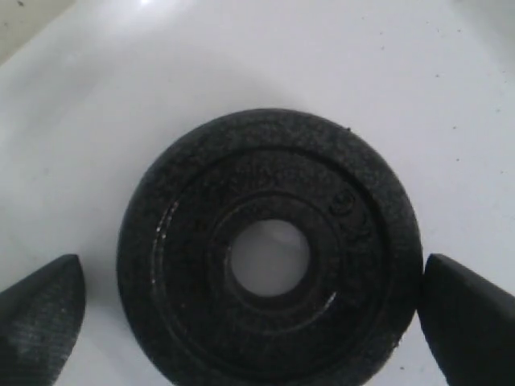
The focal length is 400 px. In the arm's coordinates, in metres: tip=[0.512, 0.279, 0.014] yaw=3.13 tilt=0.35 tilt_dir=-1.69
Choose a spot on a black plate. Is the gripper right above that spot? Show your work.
Black plate: pixel (184, 241)
Where the gripper would land: (252, 273)
Error right in the image ≈ -0.020 m
Error up in the image ≈ 0.013 m
Image right, in the arm's axes = (cos(yaw), sin(yaw)) = (cos(3.13), sin(3.13)) = (-1.000, 0.012)
Image up, in the arm's axes = (-sin(yaw), cos(yaw)) = (-0.012, -1.000)
Move = error right × image right + error up × image up = -0.020 × (-1.000, 0.012) + 0.013 × (-0.012, -1.000) = (0.020, -0.013) m
Goal = tip + move = (0.512, 0.279) + (0.020, -0.013) = (0.532, 0.266) m
Length of the move = √(0.020² + (-0.013)²) = 0.024 m
Lined up (within 0.02 m)? 0.024 ≥ 0.02, so no
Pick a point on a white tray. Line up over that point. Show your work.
White tray: pixel (121, 96)
Where the gripper would land: (252, 273)
Error right in the image ≈ -0.044 m
Error up in the image ≈ 0.057 m
Image right, in the arm's axes = (cos(yaw), sin(yaw)) = (cos(3.13), sin(3.13)) = (-1.000, 0.012)
Image up, in the arm's axes = (-sin(yaw), cos(yaw)) = (-0.012, -1.000)
Move = error right × image right + error up × image up = -0.044 × (-1.000, 0.012) + 0.057 × (-0.012, -1.000) = (0.043, -0.058) m
Goal = tip + move = (0.512, 0.279) + (0.043, -0.058) = (0.555, 0.221) m
Length of the move = √(0.043² + (-0.058)²) = 0.072 m
Lined up before the move (within 0.02 m)? 0.072 ≥ 0.02, so no
